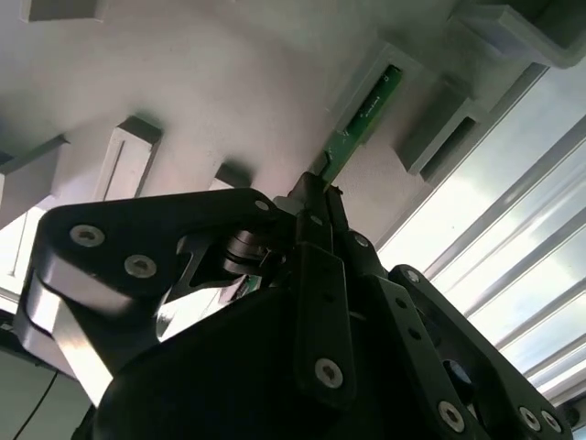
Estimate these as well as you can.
Q1. Estimate depth: point (316, 254). [m]
A1. 0.101

Q2. How far does point (109, 315) lie from the point of view of this shot? [m]
A2. 0.071

Q3. In the actual world, point (144, 324) is how far from point (316, 254)? [m]
A3. 0.047

Q4. What's the depth to point (71, 147)? [m]
A4. 0.173

Q5. How far away from the viewer does point (144, 324) sit? [m]
A5. 0.074

